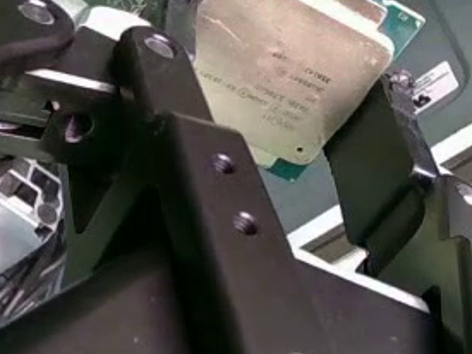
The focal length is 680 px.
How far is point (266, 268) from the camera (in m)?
0.075
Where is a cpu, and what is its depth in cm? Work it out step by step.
Position in the image: (289, 57)
Edge pixels: (197, 7), (359, 101)
Size in pixels = √((359 − 197)² + (101 − 7)²) = 187 px
Physical size ≈ 4.2 cm
Distance from the camera = focal length × physical size / size in pixels = 680 × 4.2 / 187 = 15.3 cm
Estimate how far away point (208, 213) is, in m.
0.078
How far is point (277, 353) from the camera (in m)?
0.064
